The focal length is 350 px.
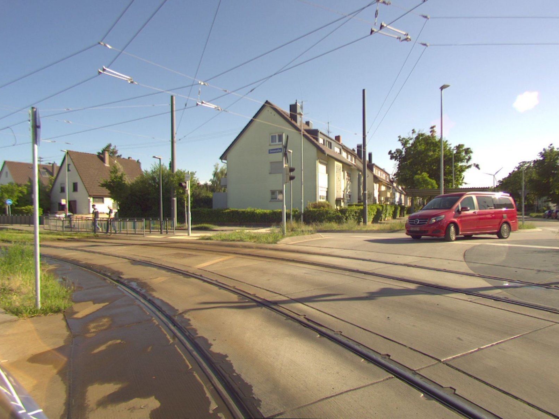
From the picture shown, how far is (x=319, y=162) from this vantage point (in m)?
33.8

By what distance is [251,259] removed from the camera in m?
9.76

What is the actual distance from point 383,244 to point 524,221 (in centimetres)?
722

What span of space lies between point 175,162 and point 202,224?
6.13 m

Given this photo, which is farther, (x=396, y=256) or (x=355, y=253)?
(x=355, y=253)

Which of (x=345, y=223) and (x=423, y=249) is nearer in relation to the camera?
(x=423, y=249)

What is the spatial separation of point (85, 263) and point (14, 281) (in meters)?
2.79

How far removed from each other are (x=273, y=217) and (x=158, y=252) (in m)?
17.0

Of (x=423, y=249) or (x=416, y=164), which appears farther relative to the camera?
(x=416, y=164)

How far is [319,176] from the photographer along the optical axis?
111 ft

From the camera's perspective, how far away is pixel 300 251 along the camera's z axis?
11.6 m

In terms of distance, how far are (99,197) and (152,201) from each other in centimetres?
1861

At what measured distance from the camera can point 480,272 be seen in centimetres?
726

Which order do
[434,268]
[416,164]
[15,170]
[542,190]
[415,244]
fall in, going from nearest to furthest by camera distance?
1. [434,268]
2. [415,244]
3. [416,164]
4. [15,170]
5. [542,190]

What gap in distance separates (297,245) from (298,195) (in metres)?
20.8

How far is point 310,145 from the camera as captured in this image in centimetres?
3310

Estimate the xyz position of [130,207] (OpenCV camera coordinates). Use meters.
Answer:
(-15.79, -0.23, 37.15)

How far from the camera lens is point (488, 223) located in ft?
45.8

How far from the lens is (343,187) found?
138 feet

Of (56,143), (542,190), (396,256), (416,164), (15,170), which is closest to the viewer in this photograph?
(396,256)

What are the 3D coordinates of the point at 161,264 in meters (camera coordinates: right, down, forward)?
(-3.16, 1.42, 9.38)

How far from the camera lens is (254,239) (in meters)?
16.4

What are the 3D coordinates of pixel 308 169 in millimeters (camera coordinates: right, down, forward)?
(2803, -3674, 33162)
